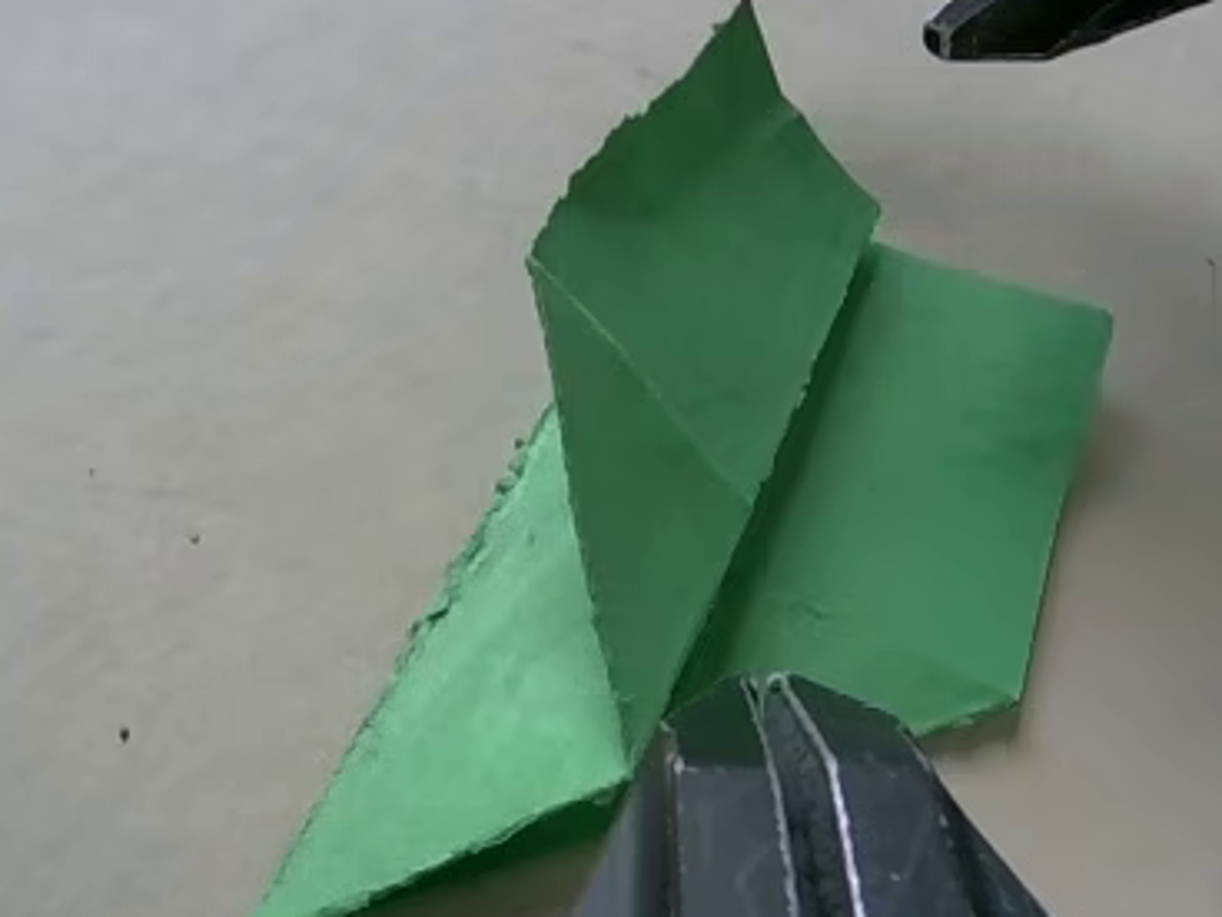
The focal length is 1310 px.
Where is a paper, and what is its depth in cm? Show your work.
Location: (805, 456)
Opposite edges: (507, 480), (1013, 697)
Span in pixels = √((1013 − 507)² + (697 − 480)²) = 551 px
Real span ≈ 6.8 cm
Distance = focal length × real span ÷ span in pixels = 1310 × 6.8 ÷ 551 = 16.2 cm
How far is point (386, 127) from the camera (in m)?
0.205
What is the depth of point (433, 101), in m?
0.212
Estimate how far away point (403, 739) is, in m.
0.139
